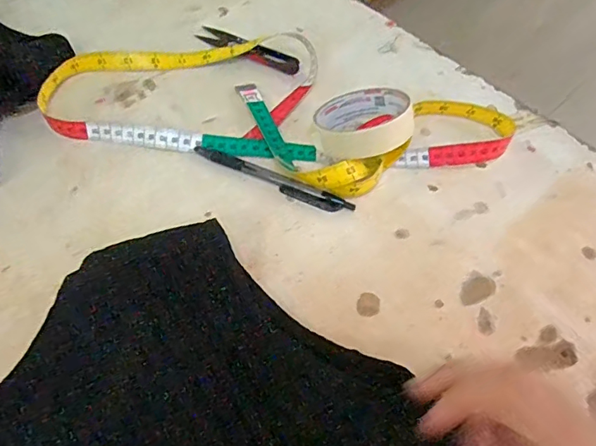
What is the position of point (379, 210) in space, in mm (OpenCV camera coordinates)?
(67, -11, 408)

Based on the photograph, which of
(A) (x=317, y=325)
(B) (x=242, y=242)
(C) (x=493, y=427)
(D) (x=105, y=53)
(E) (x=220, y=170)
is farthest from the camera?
(D) (x=105, y=53)

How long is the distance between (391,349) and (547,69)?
208.9 centimetres

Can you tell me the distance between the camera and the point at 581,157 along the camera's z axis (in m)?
0.450

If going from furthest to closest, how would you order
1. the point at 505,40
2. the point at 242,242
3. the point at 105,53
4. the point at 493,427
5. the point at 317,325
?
the point at 505,40
the point at 105,53
the point at 242,242
the point at 317,325
the point at 493,427

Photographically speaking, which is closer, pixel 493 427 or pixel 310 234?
pixel 493 427

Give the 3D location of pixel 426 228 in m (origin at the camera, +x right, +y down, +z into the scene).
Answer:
(0.104, 0.004, 0.404)

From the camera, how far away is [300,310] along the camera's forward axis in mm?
353

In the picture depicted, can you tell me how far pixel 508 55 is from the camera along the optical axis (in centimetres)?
201.6

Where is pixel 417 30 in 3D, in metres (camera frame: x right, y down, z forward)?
(0.439, -0.706, 1.824)

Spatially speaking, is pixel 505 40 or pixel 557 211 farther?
pixel 505 40

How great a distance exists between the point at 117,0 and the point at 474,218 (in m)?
0.441

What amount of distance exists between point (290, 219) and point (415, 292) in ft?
0.365

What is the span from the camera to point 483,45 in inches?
77.92

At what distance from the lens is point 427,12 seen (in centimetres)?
178.0

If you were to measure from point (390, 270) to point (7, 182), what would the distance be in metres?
0.314

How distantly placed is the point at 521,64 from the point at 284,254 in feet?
6.522

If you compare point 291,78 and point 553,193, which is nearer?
point 553,193

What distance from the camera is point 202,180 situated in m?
0.413

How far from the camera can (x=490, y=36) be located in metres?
1.993

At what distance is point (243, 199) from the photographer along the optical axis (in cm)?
40.2

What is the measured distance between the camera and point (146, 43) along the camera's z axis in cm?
50.5

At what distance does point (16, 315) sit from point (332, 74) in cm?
33.9
